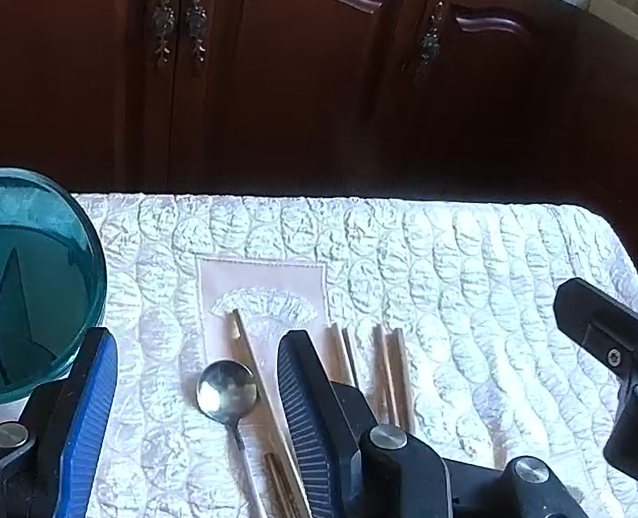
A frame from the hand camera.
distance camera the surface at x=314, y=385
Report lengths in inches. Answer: About 4.0 inches
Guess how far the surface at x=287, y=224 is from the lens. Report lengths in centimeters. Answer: About 39.8 centimeters
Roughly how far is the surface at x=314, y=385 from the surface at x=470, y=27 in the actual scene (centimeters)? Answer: About 86.8 centimeters
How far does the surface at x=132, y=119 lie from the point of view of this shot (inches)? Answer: About 28.4 inches
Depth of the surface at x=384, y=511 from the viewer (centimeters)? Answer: About 7.3 centimeters
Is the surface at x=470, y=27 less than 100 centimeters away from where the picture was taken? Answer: Yes
